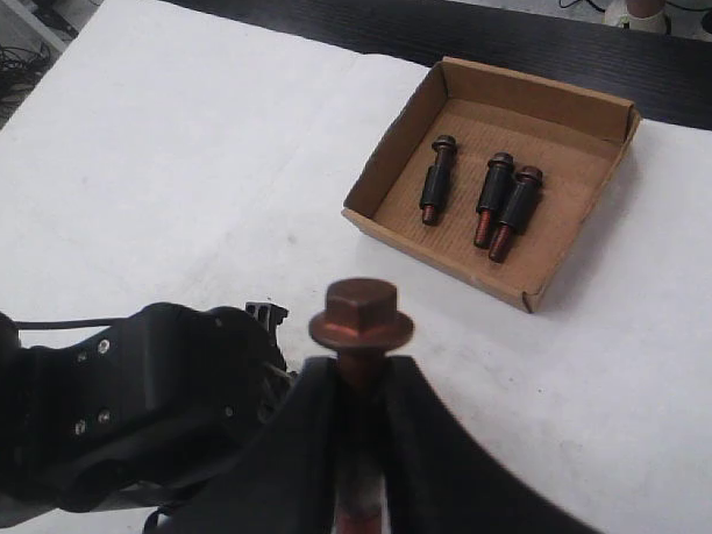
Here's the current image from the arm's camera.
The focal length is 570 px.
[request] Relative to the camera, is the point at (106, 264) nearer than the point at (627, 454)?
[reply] No
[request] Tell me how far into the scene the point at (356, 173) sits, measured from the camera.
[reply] 48.3 cm
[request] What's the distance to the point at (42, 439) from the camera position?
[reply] 21.3 cm
